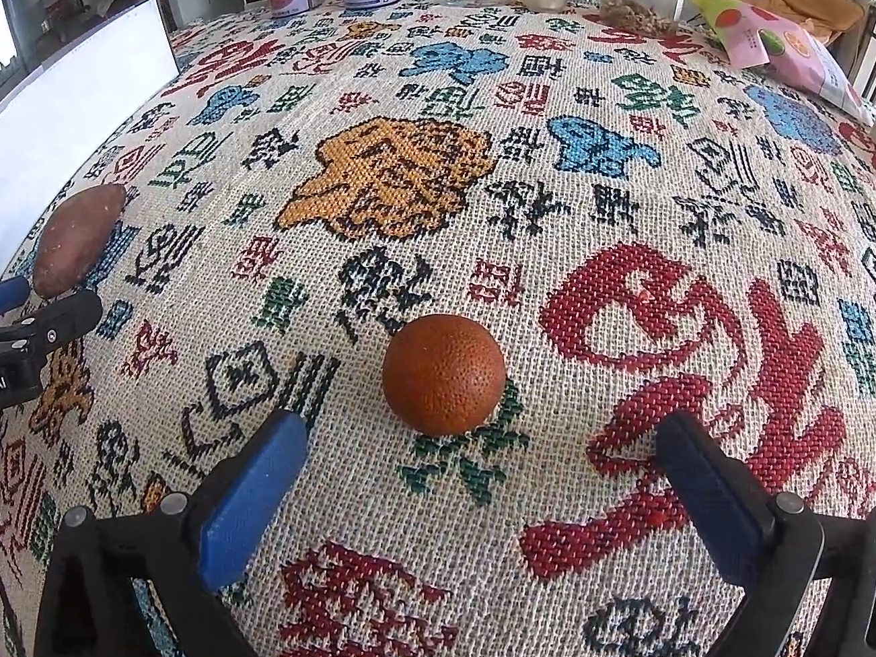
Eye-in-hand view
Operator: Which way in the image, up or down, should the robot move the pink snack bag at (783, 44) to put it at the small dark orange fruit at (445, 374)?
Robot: down
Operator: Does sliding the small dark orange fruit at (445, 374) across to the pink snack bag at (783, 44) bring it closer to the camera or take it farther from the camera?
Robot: farther
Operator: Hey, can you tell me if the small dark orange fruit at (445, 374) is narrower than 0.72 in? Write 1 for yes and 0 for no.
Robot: 0
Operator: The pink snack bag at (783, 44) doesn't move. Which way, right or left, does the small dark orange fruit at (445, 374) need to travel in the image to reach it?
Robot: right
